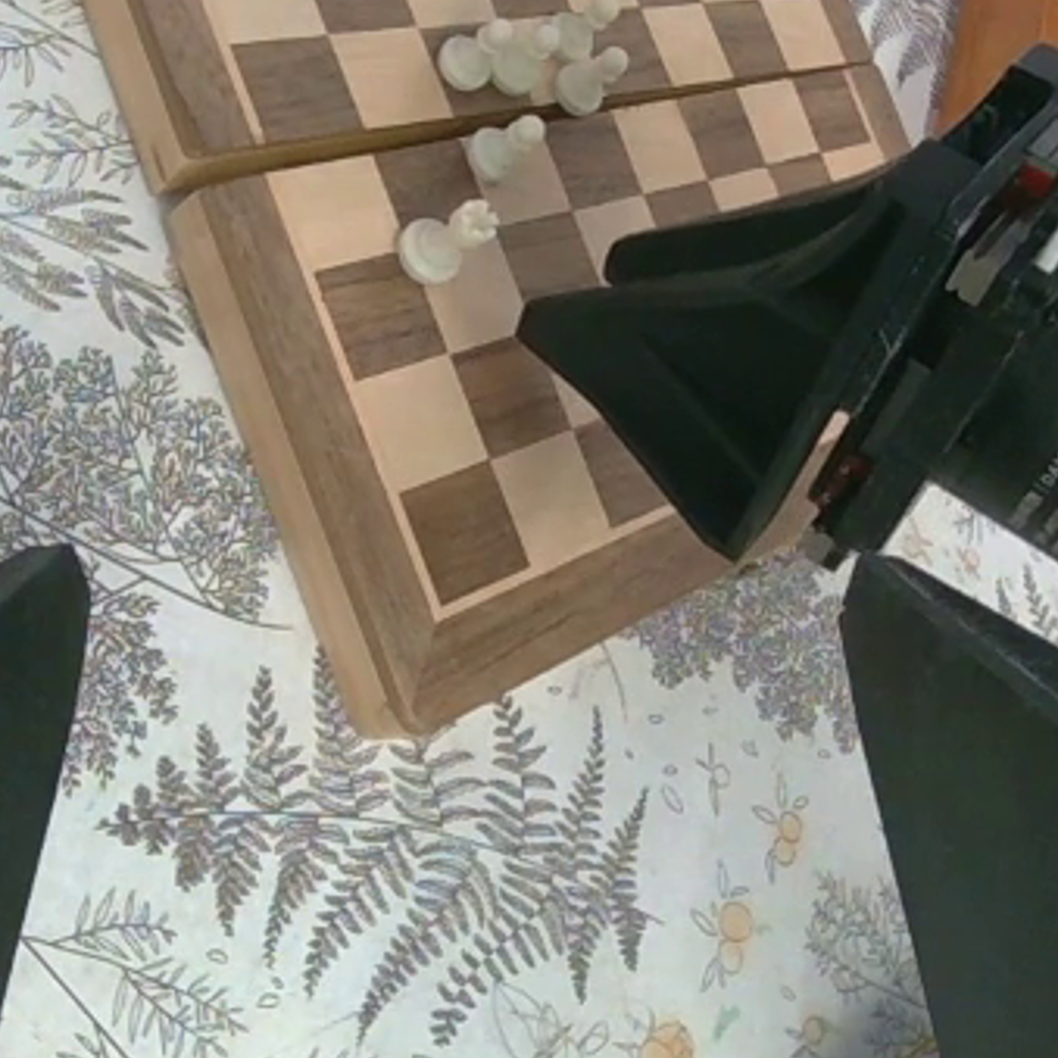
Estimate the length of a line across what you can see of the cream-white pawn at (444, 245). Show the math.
Physical size: about 2.7 cm
Edges: (401, 261), (498, 227)
Apparent size = sqrt((498 - 401)^2 + (261 - 227)^2) = 103 px
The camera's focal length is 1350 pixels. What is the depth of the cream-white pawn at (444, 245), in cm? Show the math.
Distance = focal length * physical size / apparent size = 1350 * 2.7 / 103 = 35.4 cm
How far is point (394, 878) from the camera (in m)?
0.34
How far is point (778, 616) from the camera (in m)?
0.43
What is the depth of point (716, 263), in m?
0.34
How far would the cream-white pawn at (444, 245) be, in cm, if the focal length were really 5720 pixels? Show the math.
Distance = focal length * physical size / apparent size = 5720 * 2.7 / 103 = 149.9 cm
